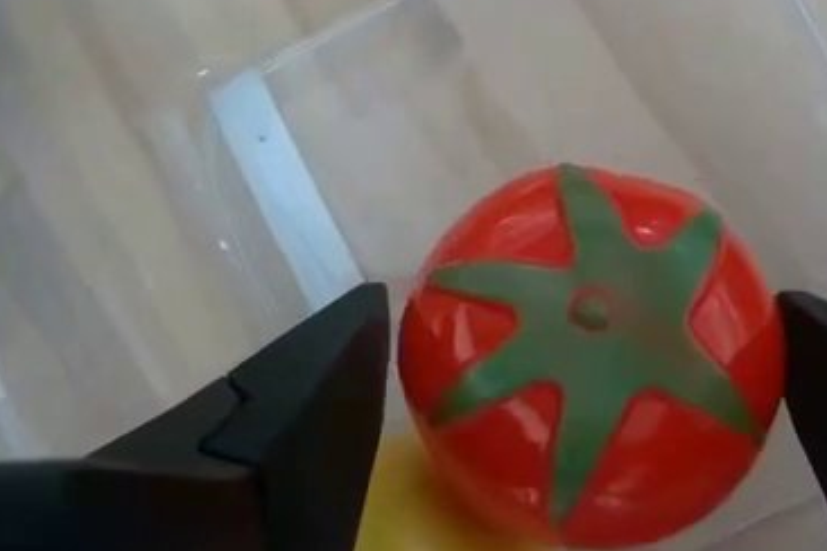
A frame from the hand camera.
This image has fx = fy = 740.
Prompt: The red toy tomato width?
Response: 0.05 metres

